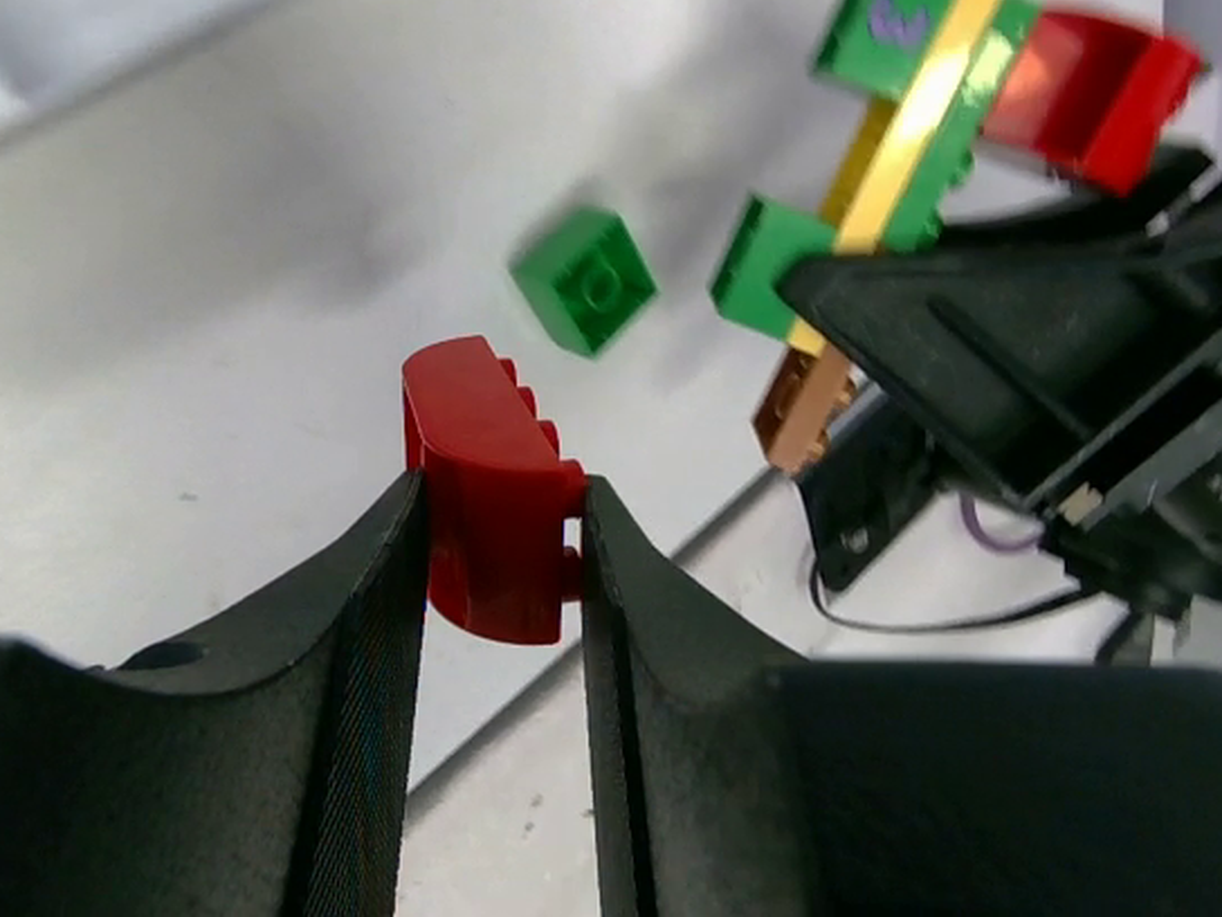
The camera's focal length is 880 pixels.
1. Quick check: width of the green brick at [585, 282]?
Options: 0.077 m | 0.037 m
0.037 m
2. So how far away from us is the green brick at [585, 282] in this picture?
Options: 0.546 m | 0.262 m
0.262 m
